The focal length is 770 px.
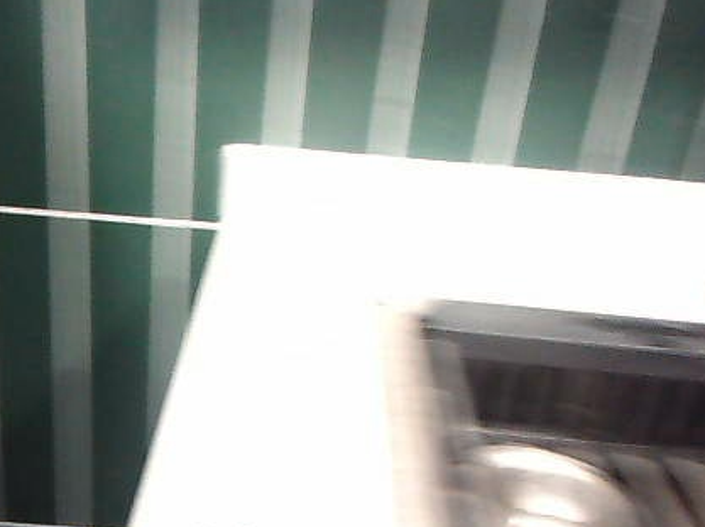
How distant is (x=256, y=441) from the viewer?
326mm

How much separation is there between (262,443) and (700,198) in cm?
39.6

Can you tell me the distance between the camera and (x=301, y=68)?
0.529m

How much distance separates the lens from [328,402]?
36.0 centimetres

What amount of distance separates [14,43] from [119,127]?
0.088 m

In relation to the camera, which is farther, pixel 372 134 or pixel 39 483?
pixel 39 483

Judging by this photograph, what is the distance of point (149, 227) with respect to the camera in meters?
0.562

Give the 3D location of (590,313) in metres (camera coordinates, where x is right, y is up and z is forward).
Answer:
(0.140, -0.029, 0.467)

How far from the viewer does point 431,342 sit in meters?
0.432

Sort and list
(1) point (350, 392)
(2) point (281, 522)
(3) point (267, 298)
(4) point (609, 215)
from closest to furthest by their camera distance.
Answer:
(2) point (281, 522)
(1) point (350, 392)
(3) point (267, 298)
(4) point (609, 215)

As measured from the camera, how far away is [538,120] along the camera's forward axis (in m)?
0.554

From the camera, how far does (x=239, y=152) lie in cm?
54.6

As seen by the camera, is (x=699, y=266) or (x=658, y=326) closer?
(x=658, y=326)

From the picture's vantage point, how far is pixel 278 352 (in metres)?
0.395

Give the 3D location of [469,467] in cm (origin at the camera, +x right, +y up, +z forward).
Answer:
(5.0, -8.8, 33.9)

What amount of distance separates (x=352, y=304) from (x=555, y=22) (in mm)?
242

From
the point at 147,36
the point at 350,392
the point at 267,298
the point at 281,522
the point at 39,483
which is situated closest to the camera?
the point at 281,522

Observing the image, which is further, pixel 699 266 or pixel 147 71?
pixel 699 266

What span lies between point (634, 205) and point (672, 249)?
46 millimetres

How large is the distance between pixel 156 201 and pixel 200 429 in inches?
10.61

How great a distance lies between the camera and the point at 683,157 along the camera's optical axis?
0.569m

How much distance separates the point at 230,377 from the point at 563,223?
1.006 ft

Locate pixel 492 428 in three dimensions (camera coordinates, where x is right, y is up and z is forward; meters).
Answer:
(0.083, -0.098, 0.464)
